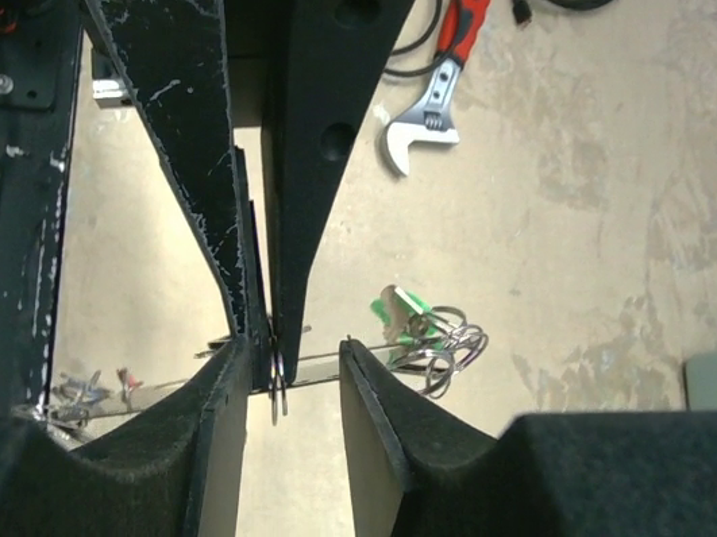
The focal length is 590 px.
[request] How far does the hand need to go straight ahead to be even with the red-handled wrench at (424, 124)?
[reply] Approximately 12.7 in.
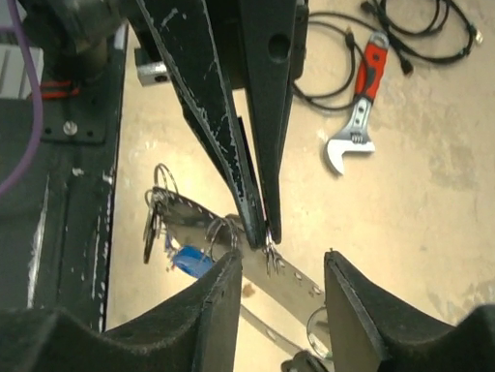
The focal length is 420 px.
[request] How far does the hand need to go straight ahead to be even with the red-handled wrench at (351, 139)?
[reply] Approximately 12.5 in.
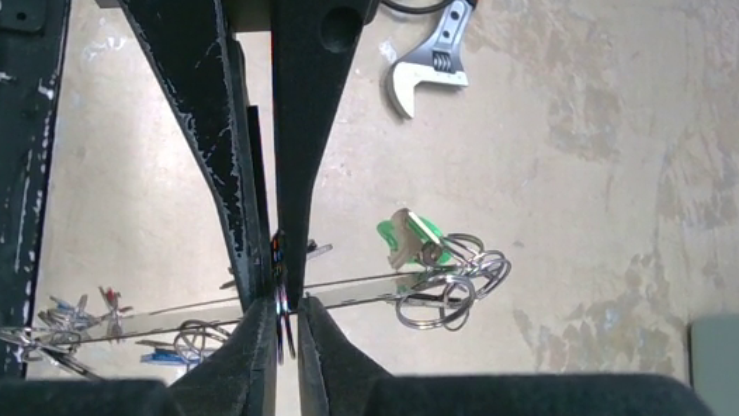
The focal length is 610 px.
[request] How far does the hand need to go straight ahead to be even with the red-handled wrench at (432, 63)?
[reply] Approximately 12.8 in.
